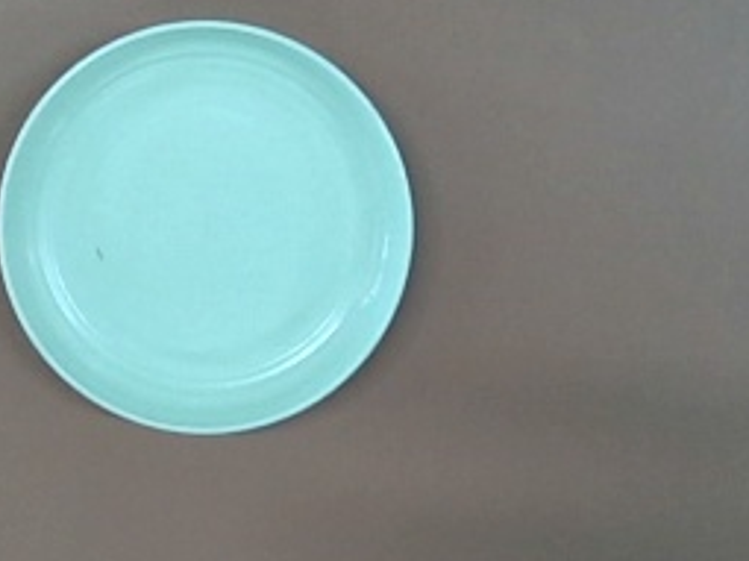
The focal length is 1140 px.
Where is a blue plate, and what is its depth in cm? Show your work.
Position in the image: (207, 207)
Edges: (22, 136), (390, 320)
Size in pixels = √((390 − 22)² + (320 − 136)²) = 411 px
True size ≈ 19.7 cm
Distance from the camera = focal length × true size ÷ size in pixels = 1140 × 19.7 ÷ 411 = 54.6 cm
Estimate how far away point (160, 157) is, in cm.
55.8
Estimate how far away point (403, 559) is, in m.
0.605
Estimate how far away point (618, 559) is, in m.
0.604
